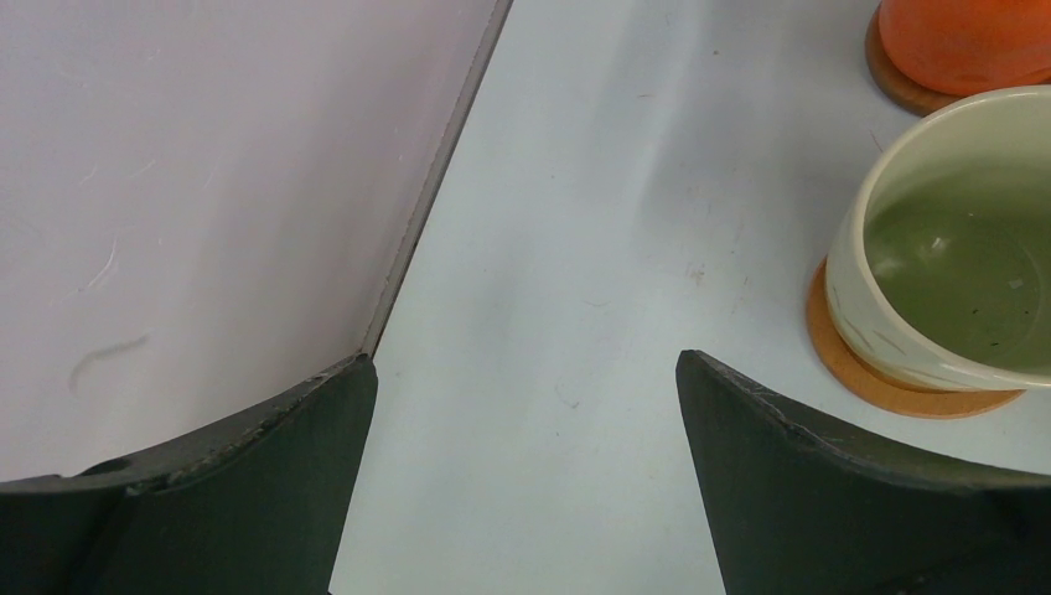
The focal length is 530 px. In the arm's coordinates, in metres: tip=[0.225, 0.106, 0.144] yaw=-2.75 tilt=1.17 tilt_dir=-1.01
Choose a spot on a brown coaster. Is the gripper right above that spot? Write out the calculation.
Brown coaster: at (914, 402)
Where the gripper would land: (625, 402)
Offset right in the image: about 0.122 m
Offset up in the image: about -0.005 m
Image right, in the arm's axes = (cos(yaw), sin(yaw)) = (cos(-2.75), sin(-2.75)) = (-0.924, -0.382)
Image up, in the arm's axes = (-sin(yaw), cos(yaw)) = (0.382, -0.924)
Move = offset right * image right + offset up * image up = 0.122 * (-0.924, -0.382) + (-0.005) * (0.382, -0.924) = (-0.115, -0.042) m
New position = tip + move = (0.225, 0.106) + (-0.115, -0.042) = (0.110, 0.064) m
Distance to move = sqrt((-0.115)^2 + (-0.042)^2) = 0.122 m
Lined up (within 0.02 m)? 0.122 >= 0.02, so no
